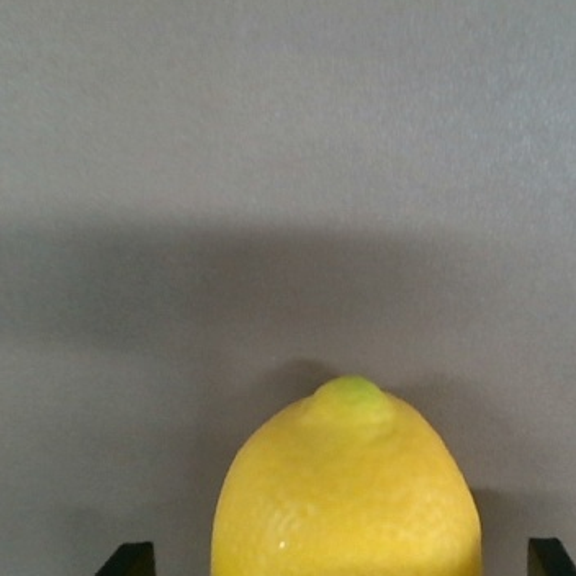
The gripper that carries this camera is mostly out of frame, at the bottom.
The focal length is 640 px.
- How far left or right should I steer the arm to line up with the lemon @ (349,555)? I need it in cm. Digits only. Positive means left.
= -0.4
